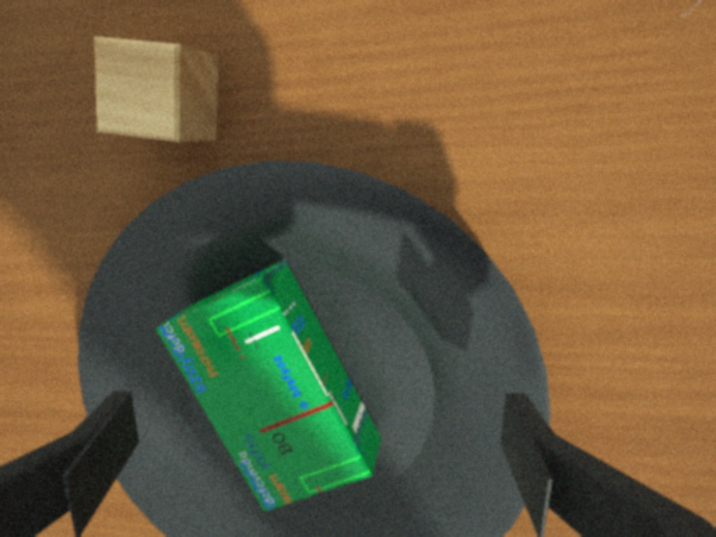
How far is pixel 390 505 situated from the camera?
0.188 meters

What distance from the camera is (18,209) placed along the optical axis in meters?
0.193

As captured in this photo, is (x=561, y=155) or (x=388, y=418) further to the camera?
(x=388, y=418)

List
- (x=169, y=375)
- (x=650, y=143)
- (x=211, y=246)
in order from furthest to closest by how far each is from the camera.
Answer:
(x=169, y=375)
(x=211, y=246)
(x=650, y=143)

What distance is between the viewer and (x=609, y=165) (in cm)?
15.2

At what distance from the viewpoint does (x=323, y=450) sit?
0.162 meters

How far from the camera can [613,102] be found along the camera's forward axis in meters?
0.148

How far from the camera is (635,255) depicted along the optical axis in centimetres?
15.7

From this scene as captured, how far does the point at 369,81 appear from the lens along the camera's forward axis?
15.9cm

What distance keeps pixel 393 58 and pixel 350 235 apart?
5.5 centimetres

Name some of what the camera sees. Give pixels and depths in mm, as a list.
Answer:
- cube (155,90): 145 mm
- box (274,388): 159 mm
- plate (381,322): 174 mm

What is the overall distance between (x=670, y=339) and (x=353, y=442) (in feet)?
0.340

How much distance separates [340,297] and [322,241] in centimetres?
2.1

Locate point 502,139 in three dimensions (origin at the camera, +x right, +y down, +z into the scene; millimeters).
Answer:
(43, -39, 156)

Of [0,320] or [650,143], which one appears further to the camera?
[0,320]

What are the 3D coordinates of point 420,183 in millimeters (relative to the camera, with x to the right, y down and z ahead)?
(20, -27, 164)

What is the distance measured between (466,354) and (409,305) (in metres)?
0.024

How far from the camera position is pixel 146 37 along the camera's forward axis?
16.8 cm
